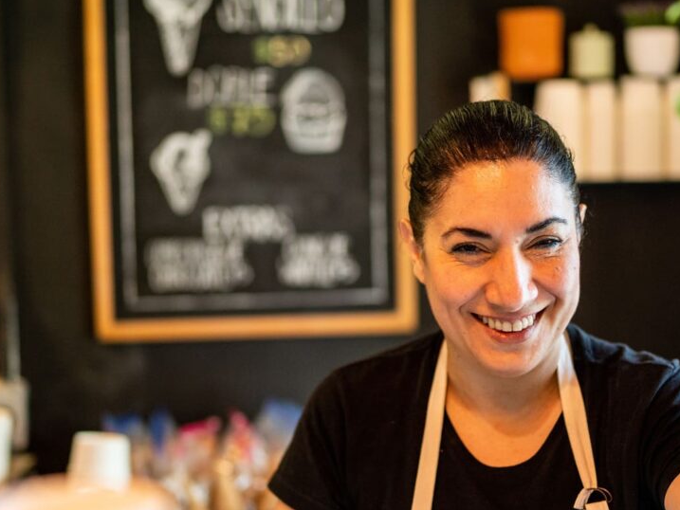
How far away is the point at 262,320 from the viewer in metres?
3.37

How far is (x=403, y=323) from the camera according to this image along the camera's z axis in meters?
3.41

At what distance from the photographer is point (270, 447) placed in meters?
3.04

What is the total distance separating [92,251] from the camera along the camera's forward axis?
130 inches

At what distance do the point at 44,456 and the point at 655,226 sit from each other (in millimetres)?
1861

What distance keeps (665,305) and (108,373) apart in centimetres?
161

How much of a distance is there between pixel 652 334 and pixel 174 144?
4.88 feet

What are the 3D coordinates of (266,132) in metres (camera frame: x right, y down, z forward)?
(-0.20, -0.34, 3.34)

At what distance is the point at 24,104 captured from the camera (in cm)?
328

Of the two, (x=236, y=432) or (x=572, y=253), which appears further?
(x=236, y=432)

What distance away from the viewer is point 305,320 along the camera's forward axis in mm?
3375

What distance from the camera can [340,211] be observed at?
11.1 ft

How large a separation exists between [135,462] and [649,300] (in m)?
1.56

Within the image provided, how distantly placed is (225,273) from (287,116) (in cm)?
47

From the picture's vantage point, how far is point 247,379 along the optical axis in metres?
3.41

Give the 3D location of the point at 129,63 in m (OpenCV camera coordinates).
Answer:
(-0.57, -0.51, 3.27)

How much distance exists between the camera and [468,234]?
1591 millimetres

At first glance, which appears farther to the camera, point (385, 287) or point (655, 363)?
point (385, 287)

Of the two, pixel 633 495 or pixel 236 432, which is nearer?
pixel 633 495

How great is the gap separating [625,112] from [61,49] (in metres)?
1.54

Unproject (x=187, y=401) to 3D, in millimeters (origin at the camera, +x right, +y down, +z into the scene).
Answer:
(-428, 411, 3386)
